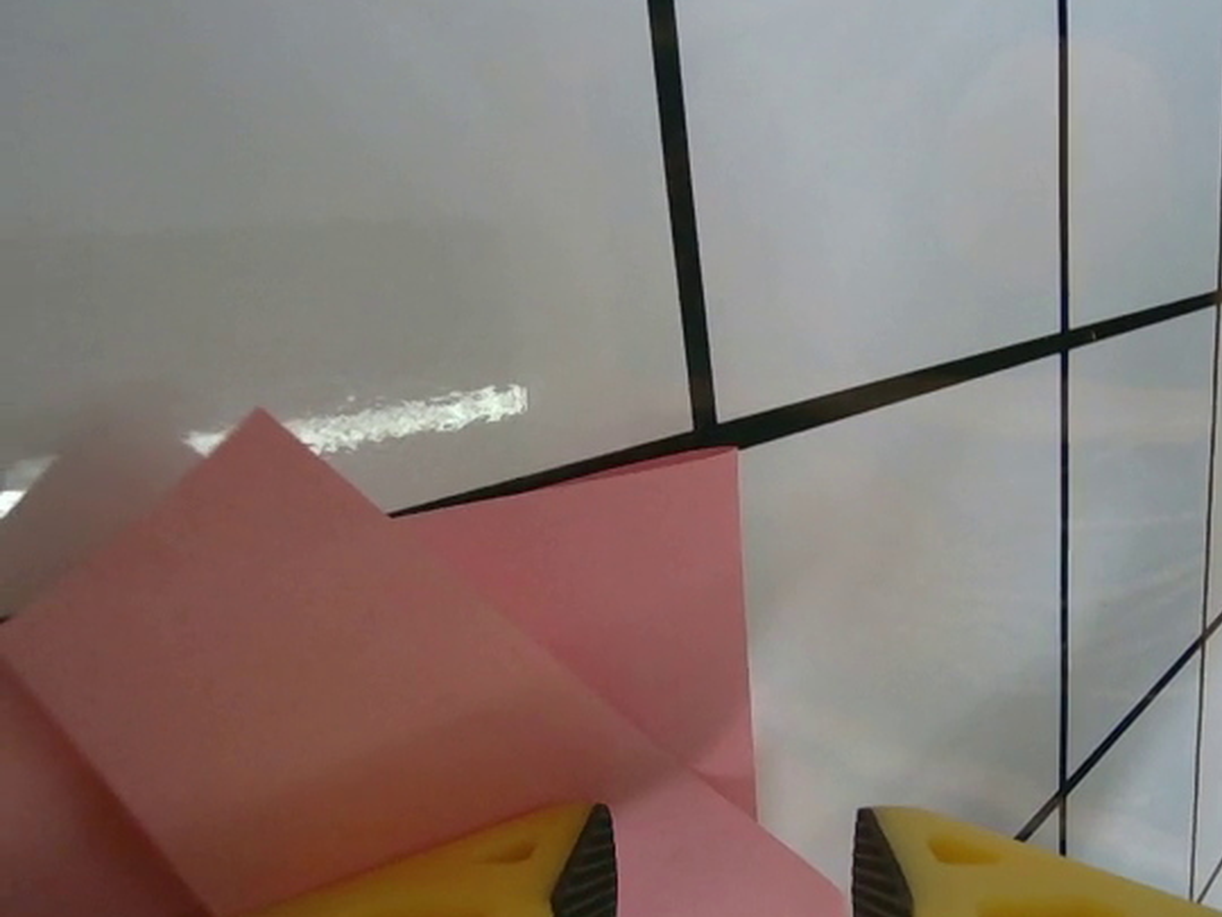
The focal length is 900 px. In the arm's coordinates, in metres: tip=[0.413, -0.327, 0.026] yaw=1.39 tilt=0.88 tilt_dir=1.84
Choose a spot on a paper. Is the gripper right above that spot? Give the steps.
Paper: pixel (340, 653)
Where the gripper would land: (644, 806)
Error right in the picture ≈ -0.034 m
Error up in the picture ≈ 0.025 m
Picture right, in the arm's axes = (cos(yaw), sin(yaw)) = (cos(1.39), sin(1.39)) = (0.180, 0.984)
Picture up, in the arm's axes = (-sin(yaw), cos(yaw)) = (-0.984, 0.180)
Move = error right × picture right + error up × picture up = -0.034 × (0.180, 0.984) + 0.025 × (-0.984, 0.180) = (-0.031, -0.029) m
New position = tip + move = (0.413, -0.327) + (-0.031, -0.029) = (0.382, -0.356) m
Distance to move = √((-0.031)² + (-0.029)²) = 0.042 m
Lined up (within 0.02 m)? 0.042 ≥ 0.02, so no
